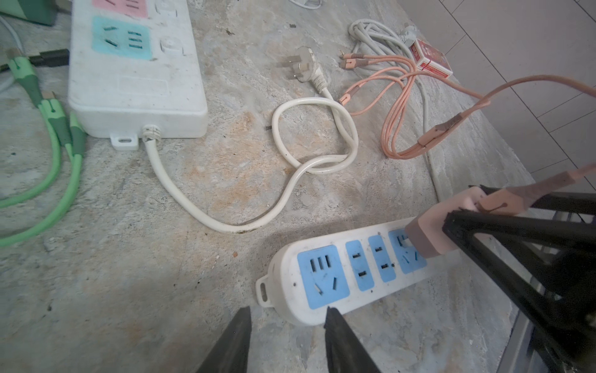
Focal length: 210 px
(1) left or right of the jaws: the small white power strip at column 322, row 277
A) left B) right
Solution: B
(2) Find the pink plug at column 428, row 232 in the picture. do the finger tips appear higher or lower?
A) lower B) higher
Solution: A
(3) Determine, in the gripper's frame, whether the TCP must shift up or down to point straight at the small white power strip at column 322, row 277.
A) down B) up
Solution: A
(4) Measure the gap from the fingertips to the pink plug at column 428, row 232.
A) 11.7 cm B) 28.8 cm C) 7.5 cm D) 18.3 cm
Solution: A
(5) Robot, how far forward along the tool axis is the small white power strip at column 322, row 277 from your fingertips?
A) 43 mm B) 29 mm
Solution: A
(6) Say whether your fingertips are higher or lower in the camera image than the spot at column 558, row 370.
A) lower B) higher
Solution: B
